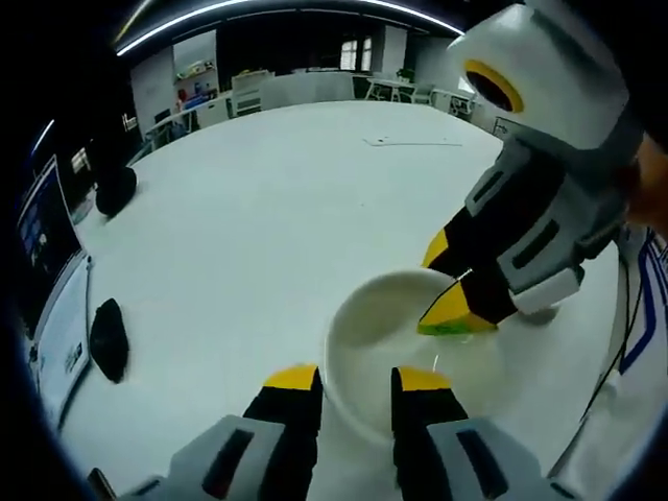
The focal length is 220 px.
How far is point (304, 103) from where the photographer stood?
799mm

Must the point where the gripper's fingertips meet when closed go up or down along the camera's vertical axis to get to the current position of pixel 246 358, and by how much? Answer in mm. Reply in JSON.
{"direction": "down", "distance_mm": 21}

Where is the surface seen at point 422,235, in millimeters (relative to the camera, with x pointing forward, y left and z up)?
(246, -82, 38)

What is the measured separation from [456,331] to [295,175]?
0.313 metres

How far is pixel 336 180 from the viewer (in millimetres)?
313

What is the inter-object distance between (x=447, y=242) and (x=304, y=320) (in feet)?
0.407

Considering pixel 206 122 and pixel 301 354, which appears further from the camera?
pixel 206 122

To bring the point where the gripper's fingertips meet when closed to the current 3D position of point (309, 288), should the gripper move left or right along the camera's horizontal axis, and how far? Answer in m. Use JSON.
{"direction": "left", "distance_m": 0.035}

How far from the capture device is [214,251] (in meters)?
0.217

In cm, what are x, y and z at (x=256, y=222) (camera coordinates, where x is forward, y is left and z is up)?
(24.8, 11.6, 5.5)

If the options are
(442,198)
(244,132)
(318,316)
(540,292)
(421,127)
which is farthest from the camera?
(421,127)

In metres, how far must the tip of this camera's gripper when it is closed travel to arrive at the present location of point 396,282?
0.051

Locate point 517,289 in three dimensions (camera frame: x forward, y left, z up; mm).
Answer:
(70, -67, -9)

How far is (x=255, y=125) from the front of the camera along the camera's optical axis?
21.22 inches

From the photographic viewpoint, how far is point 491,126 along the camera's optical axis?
3.388m

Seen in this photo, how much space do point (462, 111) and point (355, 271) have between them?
16.123 feet

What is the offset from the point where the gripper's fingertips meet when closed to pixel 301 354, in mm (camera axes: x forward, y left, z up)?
(33, 36, -16)

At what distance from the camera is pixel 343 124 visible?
0.515m

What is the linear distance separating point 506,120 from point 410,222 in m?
5.082

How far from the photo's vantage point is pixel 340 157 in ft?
1.207

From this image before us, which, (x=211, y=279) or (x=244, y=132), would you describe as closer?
(x=211, y=279)

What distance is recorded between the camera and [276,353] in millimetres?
156

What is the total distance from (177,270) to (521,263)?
298mm

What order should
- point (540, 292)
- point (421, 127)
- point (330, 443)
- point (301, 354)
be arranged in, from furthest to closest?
point (421, 127), point (301, 354), point (330, 443), point (540, 292)

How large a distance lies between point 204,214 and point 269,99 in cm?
83.3

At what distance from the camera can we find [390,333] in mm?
139
